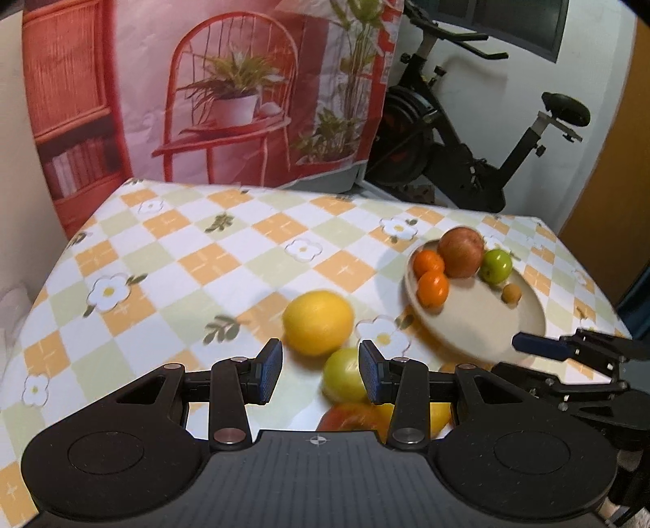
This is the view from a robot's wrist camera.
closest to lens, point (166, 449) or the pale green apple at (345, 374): point (166, 449)
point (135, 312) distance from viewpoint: 26.7cm
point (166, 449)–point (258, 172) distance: 96.3cm
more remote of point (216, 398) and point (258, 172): point (258, 172)
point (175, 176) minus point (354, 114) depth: -35.3cm
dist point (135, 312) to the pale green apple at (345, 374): 21.5cm
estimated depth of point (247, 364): 10.7cm
